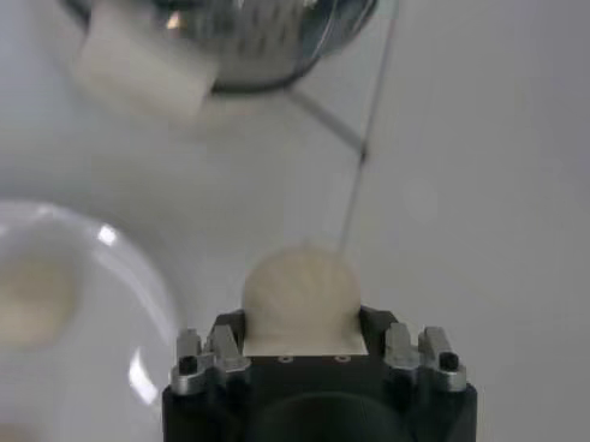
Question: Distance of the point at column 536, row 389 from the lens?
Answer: 78.2 centimetres.

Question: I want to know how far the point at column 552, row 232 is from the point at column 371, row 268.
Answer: 49.4 centimetres.

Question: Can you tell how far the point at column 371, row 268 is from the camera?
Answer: 60.4 centimetres.

